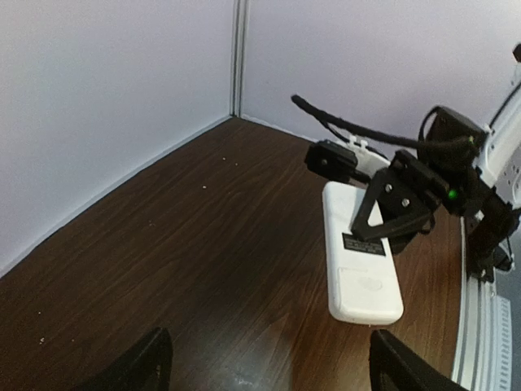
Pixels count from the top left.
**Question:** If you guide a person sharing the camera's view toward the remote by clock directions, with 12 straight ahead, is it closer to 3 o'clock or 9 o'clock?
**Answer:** 3 o'clock

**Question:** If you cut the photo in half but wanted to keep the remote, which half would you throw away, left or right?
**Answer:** left

